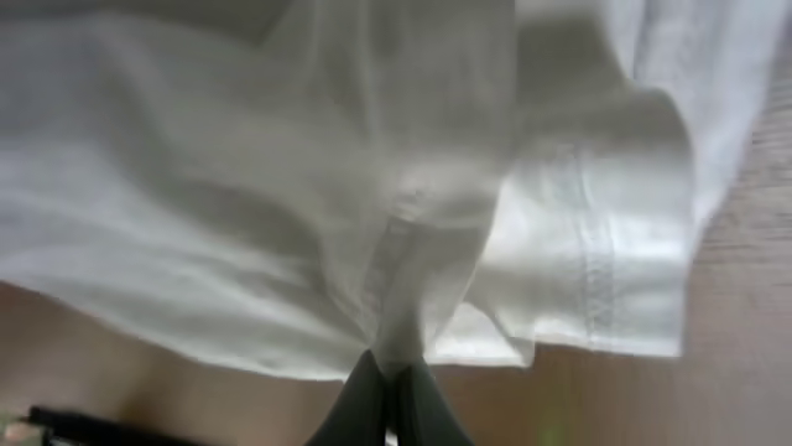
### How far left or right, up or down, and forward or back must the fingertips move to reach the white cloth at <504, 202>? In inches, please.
Looks like 1.2 in right, 1.2 in up and 1.2 in forward.

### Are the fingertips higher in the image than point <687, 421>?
Yes.

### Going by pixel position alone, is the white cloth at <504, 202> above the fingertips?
Yes.

